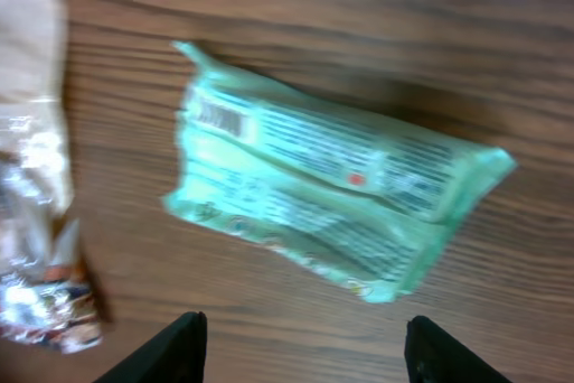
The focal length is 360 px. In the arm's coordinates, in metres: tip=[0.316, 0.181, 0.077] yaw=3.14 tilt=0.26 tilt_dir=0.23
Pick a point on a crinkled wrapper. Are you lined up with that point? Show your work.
Crinkled wrapper: at (16, 246)
Where the gripper would land: (345, 223)
Gap right in the image ~ -0.191 m
Gap up in the image ~ -0.046 m
Image right, in the arm's axes = (cos(yaw), sin(yaw)) = (cos(3.14), sin(3.14)) = (-1.000, 0.002)
Image up, in the arm's axes = (-sin(yaw), cos(yaw)) = (-0.002, -1.000)
Move = gap right * image right + gap up * image up = -0.191 * (-1.000, 0.002) + (-0.046) * (-0.002, -1.000) = (0.191, 0.046) m
Target = tip + move = (0.316, 0.181) + (0.191, 0.046) = (0.507, 0.227) m
Length of the move = sqrt(0.191**2 + 0.046**2) = 0.196 m
Lined up (within 0.02 m)? 0.196 >= 0.02, so no
